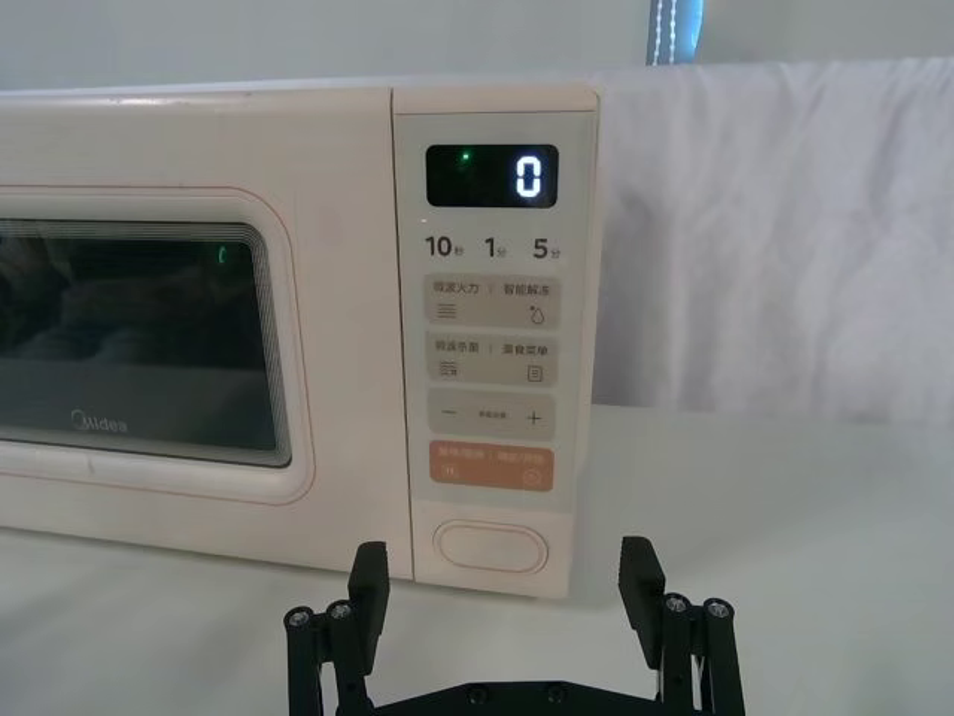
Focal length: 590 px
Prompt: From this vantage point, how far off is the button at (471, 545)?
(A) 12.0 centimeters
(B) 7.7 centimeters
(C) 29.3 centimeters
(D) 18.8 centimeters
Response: (C)

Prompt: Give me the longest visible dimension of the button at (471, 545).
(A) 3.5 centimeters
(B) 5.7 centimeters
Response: (B)

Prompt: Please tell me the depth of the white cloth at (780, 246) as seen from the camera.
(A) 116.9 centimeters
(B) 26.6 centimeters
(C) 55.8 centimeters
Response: (C)

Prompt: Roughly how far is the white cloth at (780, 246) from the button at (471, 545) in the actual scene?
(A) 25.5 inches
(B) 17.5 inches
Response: (B)

